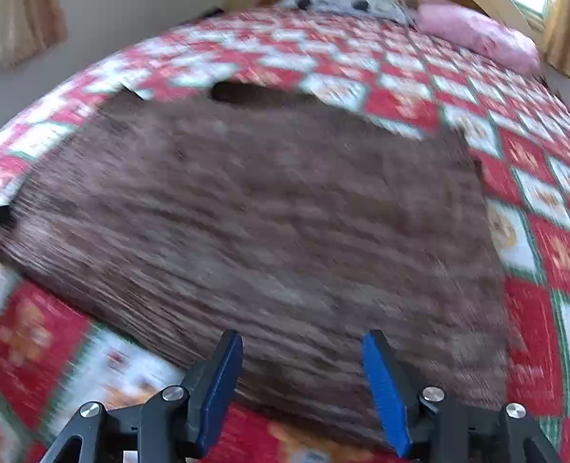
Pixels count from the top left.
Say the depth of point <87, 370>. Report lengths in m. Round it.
0.12 m

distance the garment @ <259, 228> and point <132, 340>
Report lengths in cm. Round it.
10 cm

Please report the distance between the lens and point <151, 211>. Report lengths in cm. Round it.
19 cm

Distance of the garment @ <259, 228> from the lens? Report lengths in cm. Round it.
18 cm

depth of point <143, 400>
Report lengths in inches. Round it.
4 in

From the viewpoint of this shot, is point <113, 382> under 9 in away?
yes

